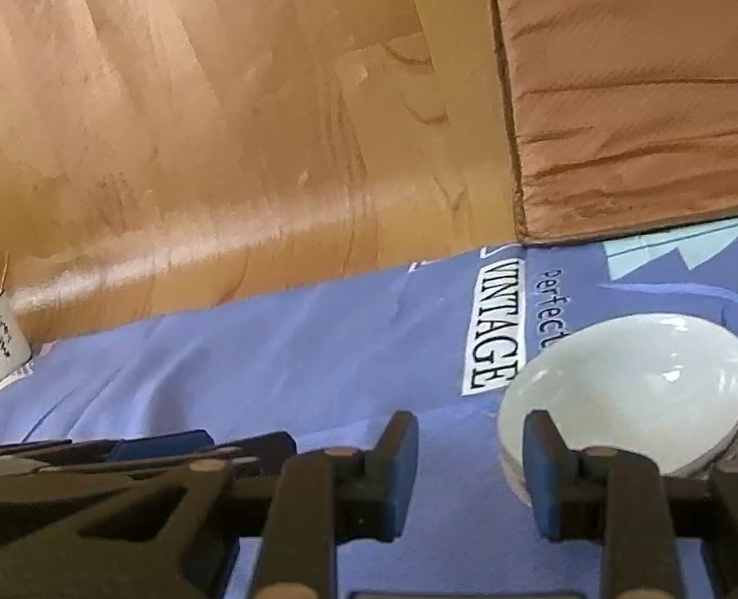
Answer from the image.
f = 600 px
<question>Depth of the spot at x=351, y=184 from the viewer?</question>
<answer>57.1 cm</answer>
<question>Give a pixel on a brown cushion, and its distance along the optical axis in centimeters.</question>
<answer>x=694, y=52, 42.3 cm</answer>
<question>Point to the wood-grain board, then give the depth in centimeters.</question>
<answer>x=188, y=68, 54.9 cm</answer>
